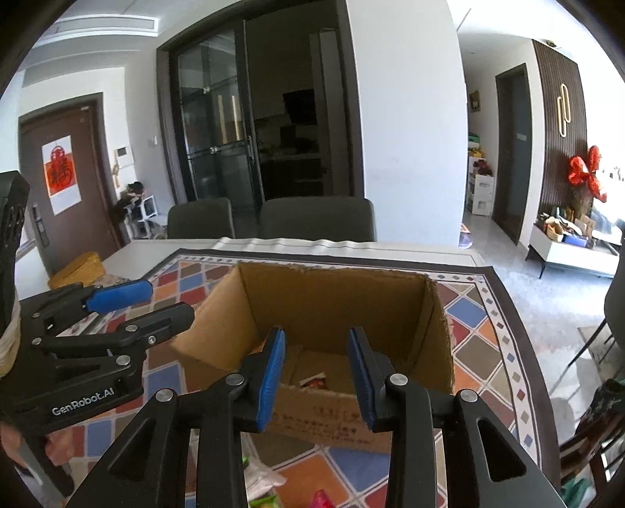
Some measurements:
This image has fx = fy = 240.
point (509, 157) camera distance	217.1 centimeters.
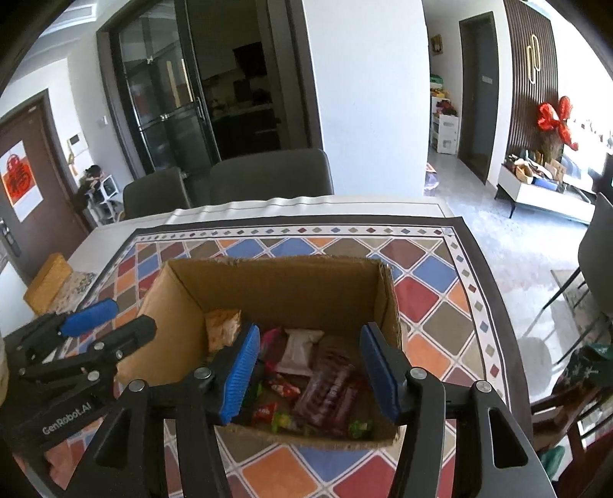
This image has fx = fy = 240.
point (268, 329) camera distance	30.1 centimeters.
